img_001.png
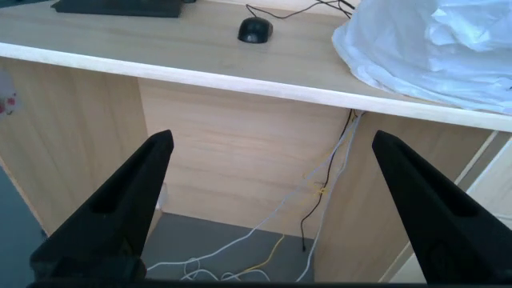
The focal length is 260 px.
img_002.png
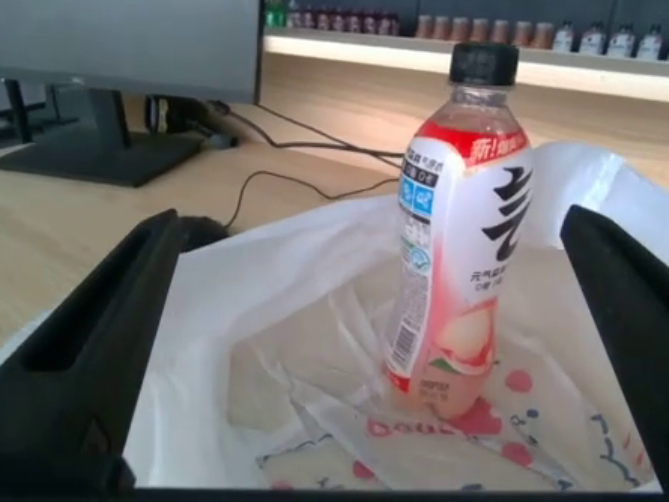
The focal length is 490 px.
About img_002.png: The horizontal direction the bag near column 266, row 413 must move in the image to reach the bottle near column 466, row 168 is right.
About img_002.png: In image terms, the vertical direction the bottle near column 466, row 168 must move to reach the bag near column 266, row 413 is down.
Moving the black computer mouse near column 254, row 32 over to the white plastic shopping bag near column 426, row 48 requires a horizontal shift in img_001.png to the right.
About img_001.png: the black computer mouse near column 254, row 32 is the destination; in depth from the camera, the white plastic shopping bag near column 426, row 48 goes farther
